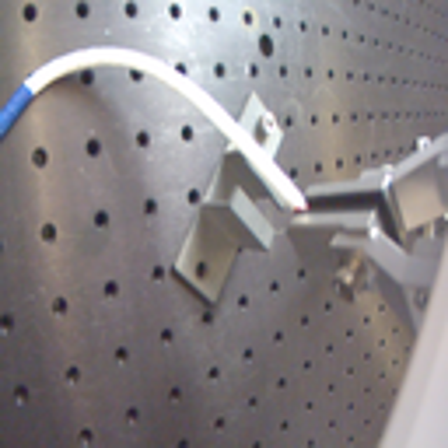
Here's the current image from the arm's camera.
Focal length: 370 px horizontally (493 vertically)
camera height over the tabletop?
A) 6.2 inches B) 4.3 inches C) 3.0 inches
A
